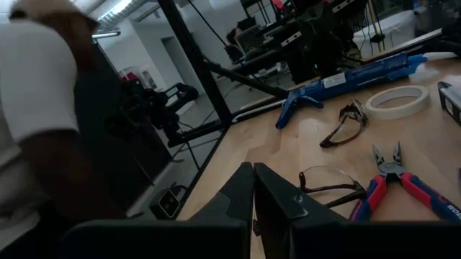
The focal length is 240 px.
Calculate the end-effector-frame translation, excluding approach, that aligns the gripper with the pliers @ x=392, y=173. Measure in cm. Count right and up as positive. (18.9, -9.5)
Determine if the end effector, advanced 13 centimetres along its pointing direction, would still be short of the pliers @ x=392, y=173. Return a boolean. True
